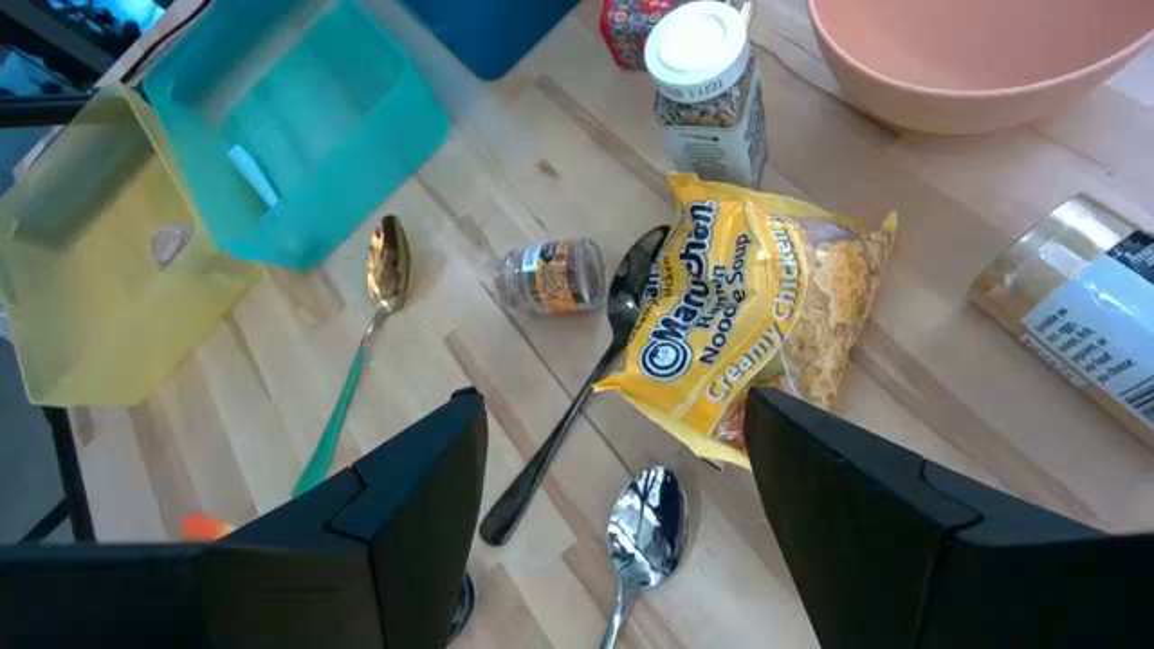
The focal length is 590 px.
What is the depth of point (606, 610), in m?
0.30
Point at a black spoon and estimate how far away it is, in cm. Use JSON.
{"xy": [631, 278], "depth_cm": 32.3}
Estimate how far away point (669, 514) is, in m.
0.28
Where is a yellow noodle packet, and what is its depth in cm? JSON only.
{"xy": [770, 264], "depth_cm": 26.1}
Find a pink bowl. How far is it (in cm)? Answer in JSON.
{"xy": [956, 65], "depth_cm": 30.8}
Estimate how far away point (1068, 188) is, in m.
0.28
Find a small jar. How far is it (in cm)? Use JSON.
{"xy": [550, 273], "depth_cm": 32.5}
